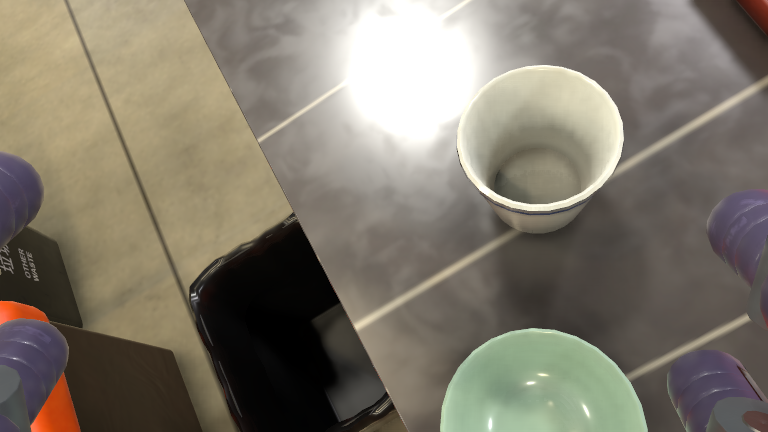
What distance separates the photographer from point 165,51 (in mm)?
1413

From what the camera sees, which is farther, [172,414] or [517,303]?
[172,414]

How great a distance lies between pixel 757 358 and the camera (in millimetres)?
272

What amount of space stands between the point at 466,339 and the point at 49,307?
42.19 inches

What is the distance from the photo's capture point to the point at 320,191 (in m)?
0.350

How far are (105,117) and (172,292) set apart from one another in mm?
471

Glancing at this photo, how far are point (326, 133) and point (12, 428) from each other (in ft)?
0.845

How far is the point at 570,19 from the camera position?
0.350 metres

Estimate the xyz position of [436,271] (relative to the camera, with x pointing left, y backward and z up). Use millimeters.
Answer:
(-27, -319, -29)

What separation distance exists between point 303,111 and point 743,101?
0.239 metres

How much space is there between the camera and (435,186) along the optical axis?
335 millimetres

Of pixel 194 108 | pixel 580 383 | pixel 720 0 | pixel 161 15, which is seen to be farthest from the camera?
pixel 161 15

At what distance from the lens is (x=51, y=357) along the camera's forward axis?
15.0 centimetres

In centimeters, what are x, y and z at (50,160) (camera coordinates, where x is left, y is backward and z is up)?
(75.4, -138.3, 12.5)

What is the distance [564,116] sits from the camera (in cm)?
29.5

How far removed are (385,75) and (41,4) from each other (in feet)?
5.086

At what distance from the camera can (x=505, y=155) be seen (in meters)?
0.324

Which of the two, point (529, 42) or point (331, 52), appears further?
point (331, 52)

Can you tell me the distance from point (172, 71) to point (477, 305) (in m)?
1.259

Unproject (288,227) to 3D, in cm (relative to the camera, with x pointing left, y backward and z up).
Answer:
(12.8, -82.3, -1.5)

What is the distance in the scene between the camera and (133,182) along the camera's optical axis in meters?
1.310

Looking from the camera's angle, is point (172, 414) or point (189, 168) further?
point (189, 168)

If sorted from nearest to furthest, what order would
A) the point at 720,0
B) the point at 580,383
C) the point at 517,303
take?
the point at 580,383
the point at 517,303
the point at 720,0
